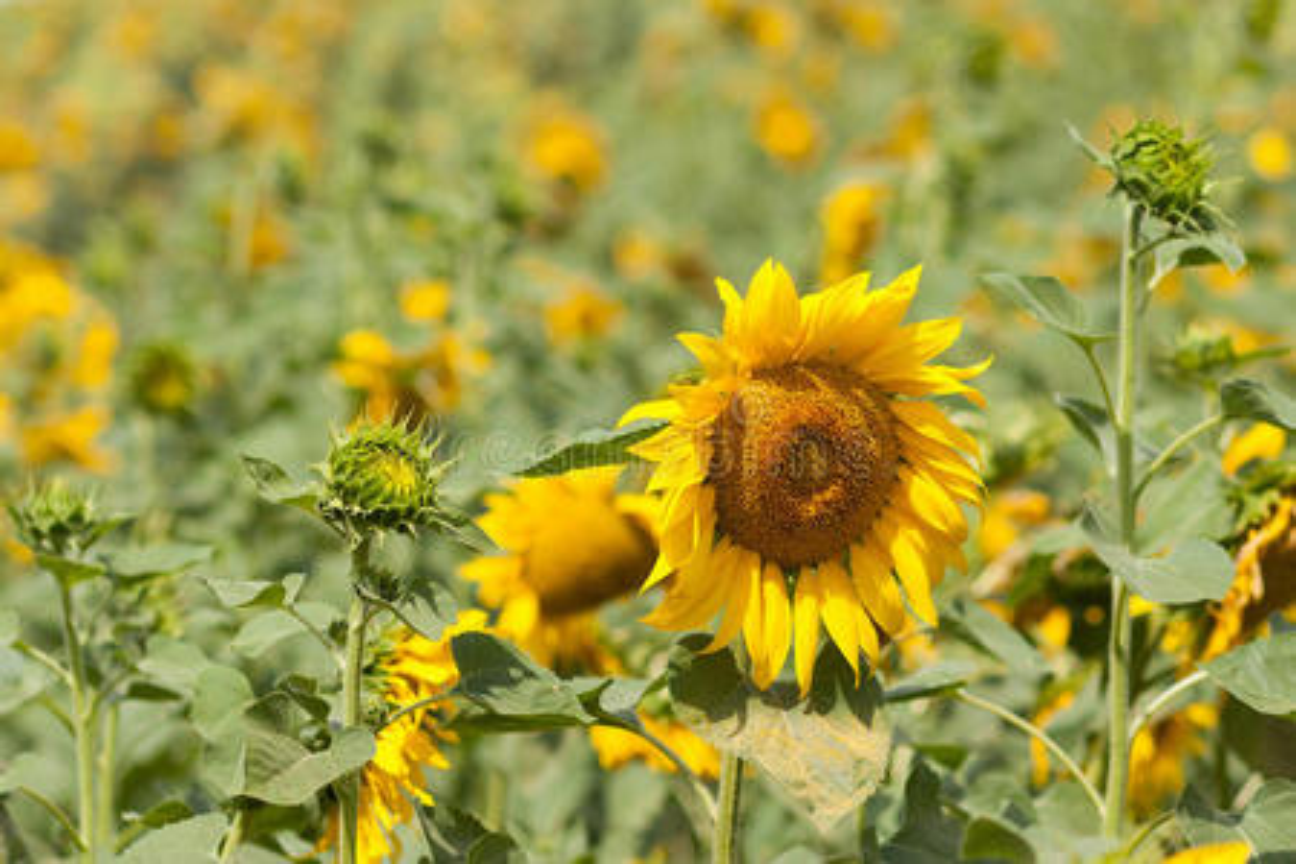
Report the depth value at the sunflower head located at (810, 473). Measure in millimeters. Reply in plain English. In camera coordinates, the sunflower head located at (810, 473) has a depth of 937 mm.
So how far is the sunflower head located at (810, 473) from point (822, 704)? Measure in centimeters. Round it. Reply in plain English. Measured in 3D, the distance from the sunflower head located at (810, 473) to point (822, 704) is 11 cm.
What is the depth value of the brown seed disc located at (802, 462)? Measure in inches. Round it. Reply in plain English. Seen from the camera, the brown seed disc located at (802, 462) lies at a depth of 37 in.
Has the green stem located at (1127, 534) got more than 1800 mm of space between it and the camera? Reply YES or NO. NO
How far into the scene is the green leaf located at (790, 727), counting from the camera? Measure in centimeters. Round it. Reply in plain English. The green leaf located at (790, 727) has a depth from the camera of 93 cm.
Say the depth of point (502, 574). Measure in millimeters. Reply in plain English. The estimated depth of point (502, 574) from the camera is 1274 mm.
